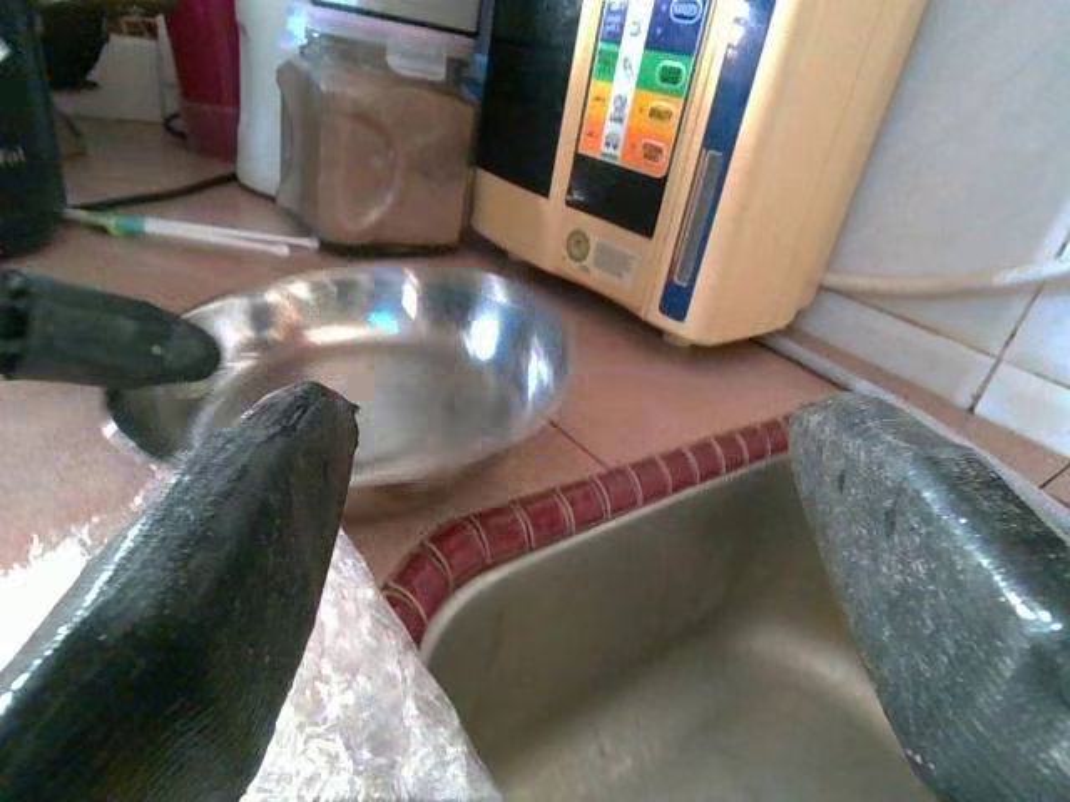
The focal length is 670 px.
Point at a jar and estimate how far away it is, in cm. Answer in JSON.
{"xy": [377, 109], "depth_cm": 40.2}
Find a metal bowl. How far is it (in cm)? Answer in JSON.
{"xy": [452, 360], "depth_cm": 29.6}
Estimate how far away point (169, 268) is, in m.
0.385
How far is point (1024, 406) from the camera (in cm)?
37.9
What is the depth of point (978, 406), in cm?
39.6
